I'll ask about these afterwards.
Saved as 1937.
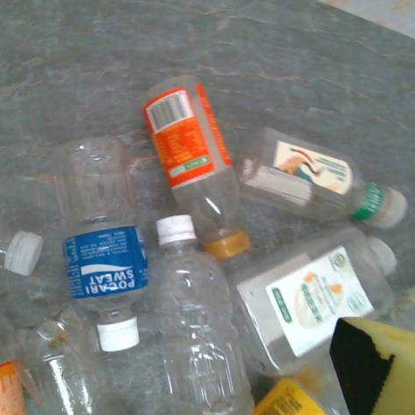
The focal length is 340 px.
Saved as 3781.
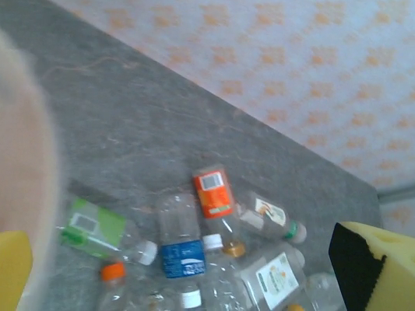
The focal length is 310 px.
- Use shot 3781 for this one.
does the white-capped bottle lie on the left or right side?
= left
